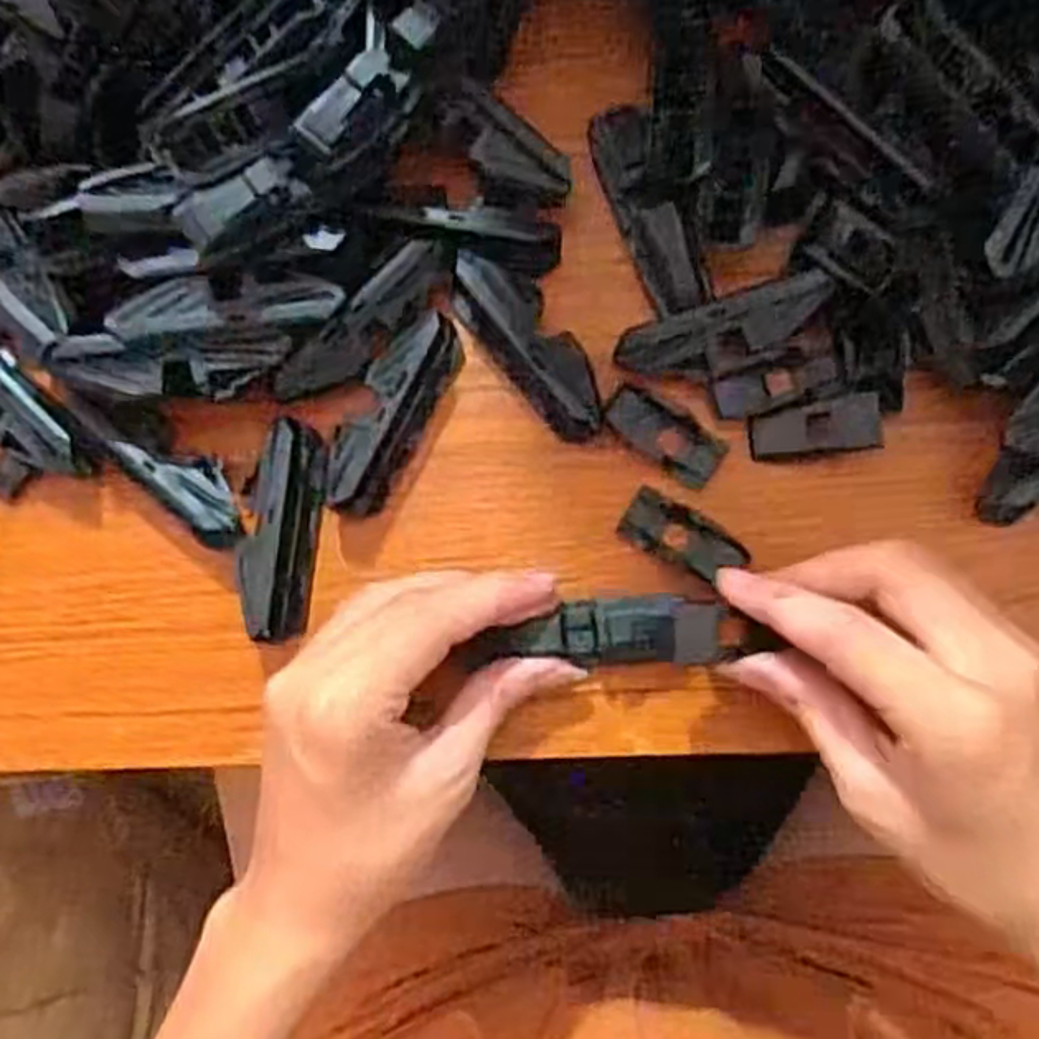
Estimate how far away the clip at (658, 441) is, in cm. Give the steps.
Opposite edges: (609, 396), (718, 469)
Real span ≈ 4.3 cm
Span in the image = √((718 - 609)² + (469 - 396)²) = 131 px
Focal length ≈ 1050 px
Distance from the camera = focal length · real span / span in the image = 1050 · 4.3 / 131 = 34.5 cm
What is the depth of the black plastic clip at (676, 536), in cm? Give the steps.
Opposite edges: (628, 504), (747, 567)
Real span ≈ 4.3 cm
Span in the image = √((747 - 628)² + (567 - 504)²) = 135 px
Distance from the camera = focal length · real span / span in the image = 1050 · 4.3 / 135 = 33.4 cm
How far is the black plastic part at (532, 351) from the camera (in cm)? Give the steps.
Opposite edges: (456, 257), (601, 428)
Real span ≈ 7.4 cm
Span in the image = √((601 - 456)² + (428 - 257)²) = 224 px
Distance from the camera = focal length · real span / span in the image = 1050 · 7.4 / 224 = 34.7 cm
